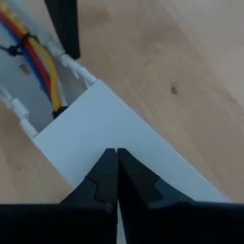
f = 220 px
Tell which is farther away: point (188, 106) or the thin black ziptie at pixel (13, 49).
point (188, 106)
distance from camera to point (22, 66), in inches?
about 4.7 inches
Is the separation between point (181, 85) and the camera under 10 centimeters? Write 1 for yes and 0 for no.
0
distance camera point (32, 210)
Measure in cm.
about 3.5 centimeters
